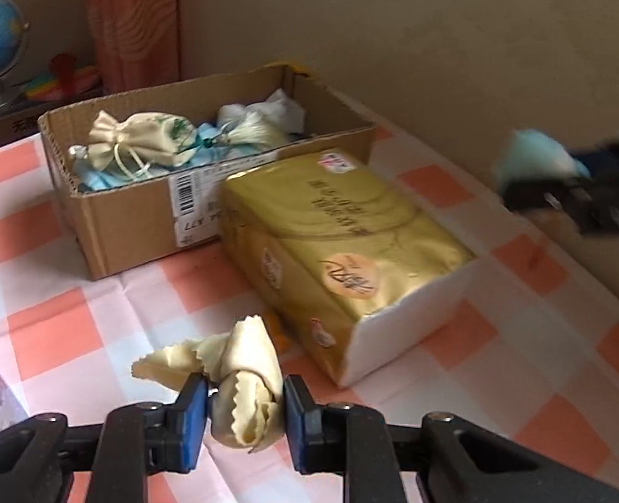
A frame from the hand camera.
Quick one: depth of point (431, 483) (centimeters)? 8.4
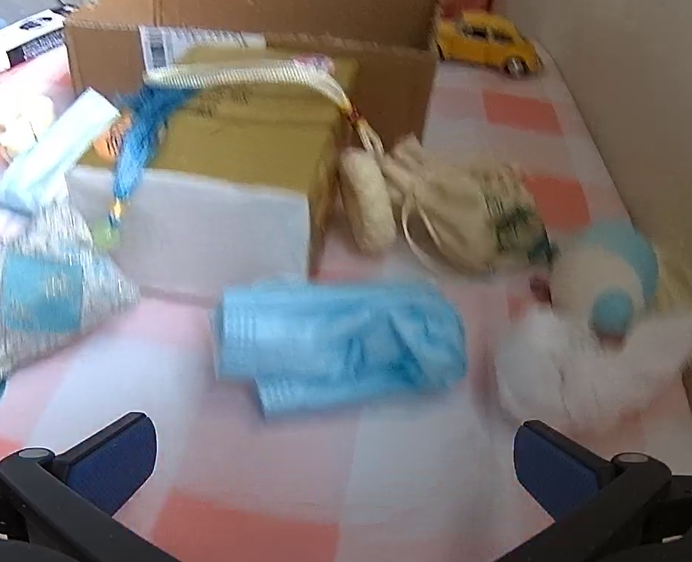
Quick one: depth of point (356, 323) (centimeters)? 18.3
